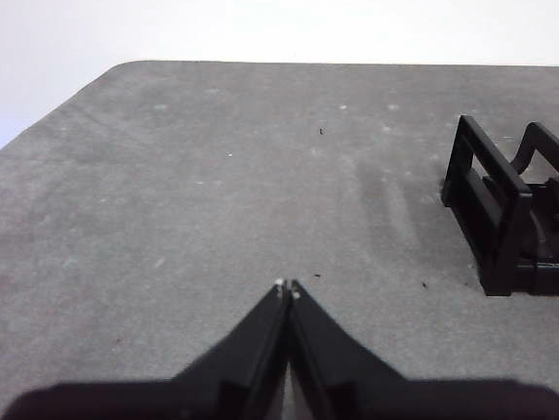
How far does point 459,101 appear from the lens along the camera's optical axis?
592 millimetres

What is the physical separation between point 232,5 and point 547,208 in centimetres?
56.0

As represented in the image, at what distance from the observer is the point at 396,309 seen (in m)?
0.285

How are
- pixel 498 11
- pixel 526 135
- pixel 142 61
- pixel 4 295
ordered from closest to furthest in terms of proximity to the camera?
pixel 4 295
pixel 526 135
pixel 498 11
pixel 142 61

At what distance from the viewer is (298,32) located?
72.4 centimetres

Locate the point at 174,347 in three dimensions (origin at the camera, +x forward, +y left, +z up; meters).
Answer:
(0.260, 0.061, -0.080)

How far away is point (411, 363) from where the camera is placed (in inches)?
9.85

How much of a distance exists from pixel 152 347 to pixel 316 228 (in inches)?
6.13

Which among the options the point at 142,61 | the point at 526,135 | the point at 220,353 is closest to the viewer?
the point at 220,353

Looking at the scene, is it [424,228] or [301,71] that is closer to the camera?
[424,228]

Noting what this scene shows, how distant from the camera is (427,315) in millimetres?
280

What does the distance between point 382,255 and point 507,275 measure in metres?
0.083

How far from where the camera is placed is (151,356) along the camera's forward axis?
256mm

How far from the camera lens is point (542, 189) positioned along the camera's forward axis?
37.1cm

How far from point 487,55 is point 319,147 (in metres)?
0.432

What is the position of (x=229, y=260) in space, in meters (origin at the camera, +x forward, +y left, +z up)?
(0.323, 0.036, -0.037)

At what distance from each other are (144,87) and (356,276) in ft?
1.546

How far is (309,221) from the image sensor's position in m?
0.365

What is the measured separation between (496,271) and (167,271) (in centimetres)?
22.1

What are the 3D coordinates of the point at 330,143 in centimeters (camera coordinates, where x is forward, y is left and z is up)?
(48.9, -5.6, 7.4)

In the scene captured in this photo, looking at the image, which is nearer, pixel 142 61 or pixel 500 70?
pixel 500 70

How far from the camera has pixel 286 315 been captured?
0.363 feet

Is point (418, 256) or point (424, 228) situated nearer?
point (418, 256)
